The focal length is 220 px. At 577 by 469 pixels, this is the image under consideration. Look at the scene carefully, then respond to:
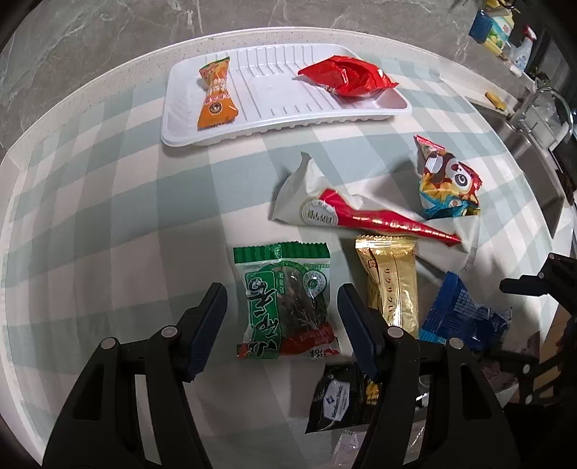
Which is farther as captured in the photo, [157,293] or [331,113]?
[331,113]

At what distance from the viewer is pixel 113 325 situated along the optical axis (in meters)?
0.140

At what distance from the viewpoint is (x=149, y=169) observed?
20.7cm

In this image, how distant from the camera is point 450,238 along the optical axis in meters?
0.140

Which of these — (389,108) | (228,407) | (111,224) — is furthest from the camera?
(389,108)

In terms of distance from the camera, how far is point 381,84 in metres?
0.219

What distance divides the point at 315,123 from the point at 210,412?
0.302 metres

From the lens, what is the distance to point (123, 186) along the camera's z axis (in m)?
0.200

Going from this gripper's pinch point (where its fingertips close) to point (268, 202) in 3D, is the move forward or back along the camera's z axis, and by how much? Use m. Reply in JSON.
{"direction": "forward", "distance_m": 0.056}

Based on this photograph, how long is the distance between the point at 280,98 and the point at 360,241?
0.221m

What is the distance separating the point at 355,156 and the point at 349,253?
0.105m

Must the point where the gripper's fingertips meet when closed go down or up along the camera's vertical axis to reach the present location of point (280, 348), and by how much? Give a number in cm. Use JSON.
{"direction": "down", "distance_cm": 3.8}

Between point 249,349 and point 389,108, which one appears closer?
point 249,349

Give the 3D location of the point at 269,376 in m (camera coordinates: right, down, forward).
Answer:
(-0.010, 0.103, 0.137)

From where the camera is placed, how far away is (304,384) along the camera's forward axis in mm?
135

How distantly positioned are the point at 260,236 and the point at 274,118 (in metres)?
0.120

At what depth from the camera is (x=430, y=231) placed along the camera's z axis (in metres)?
0.141

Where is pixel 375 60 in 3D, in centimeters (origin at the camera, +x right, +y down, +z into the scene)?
(18.9, -35.0, 32.6)

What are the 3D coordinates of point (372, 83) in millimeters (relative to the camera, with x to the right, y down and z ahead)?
(112, -187, 219)

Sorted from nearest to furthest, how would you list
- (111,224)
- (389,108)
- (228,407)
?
(228,407)
(111,224)
(389,108)

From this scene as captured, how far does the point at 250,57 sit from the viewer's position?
0.901 ft

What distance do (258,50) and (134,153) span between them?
0.245 m

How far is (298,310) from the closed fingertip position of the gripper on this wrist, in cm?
1.8

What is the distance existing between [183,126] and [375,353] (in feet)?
0.877

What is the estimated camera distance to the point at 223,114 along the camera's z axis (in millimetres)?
225

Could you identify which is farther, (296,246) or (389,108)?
(389,108)

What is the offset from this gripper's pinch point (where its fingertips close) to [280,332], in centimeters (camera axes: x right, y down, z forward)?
(-0.1, 2.8, 0.0)
